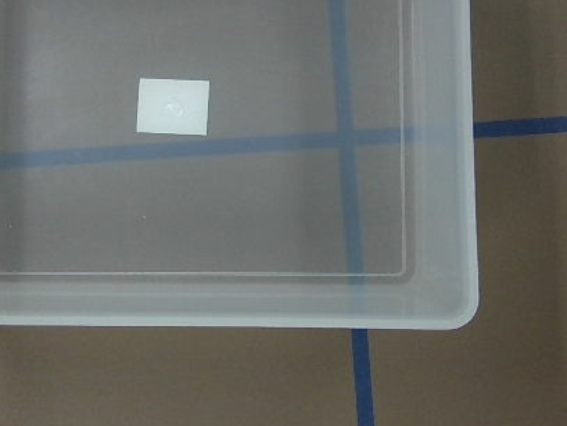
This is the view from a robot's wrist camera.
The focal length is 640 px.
* **depth order the spot at (358,68) vs the spot at (444,287) - farther:** The spot at (358,68)
* **the spot at (81,401) depth from viewpoint:** 399 mm
* **3D distance between the spot at (358,68) and the spot at (447,393):** 204 mm
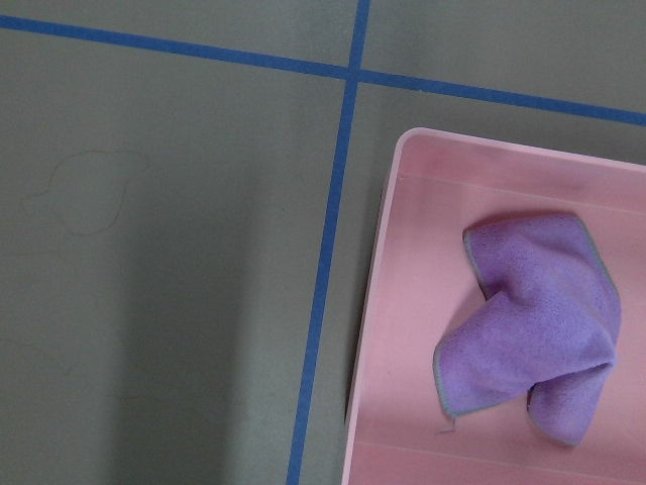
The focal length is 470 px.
* **the spot at (302,445) depth from viewpoint:** 381 mm
* **3D distance between the spot at (426,349) and the spot at (522,134):** 194 mm
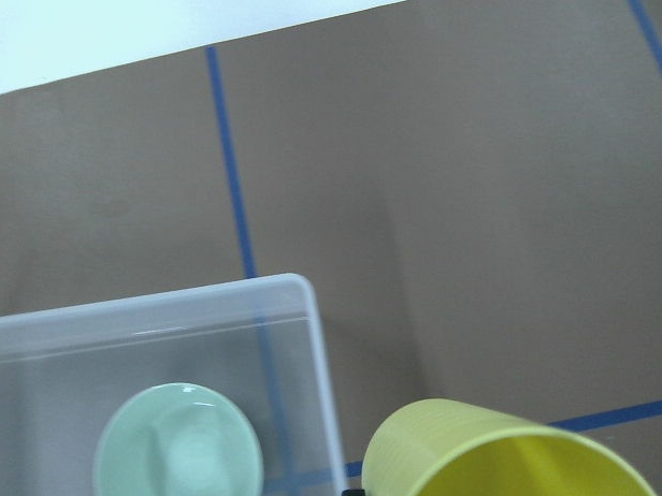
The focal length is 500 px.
* **the spot at (148,439) depth from viewpoint:** 399 mm
* **3D distance between the spot at (82,407) and the spot at (355,187):** 292 mm
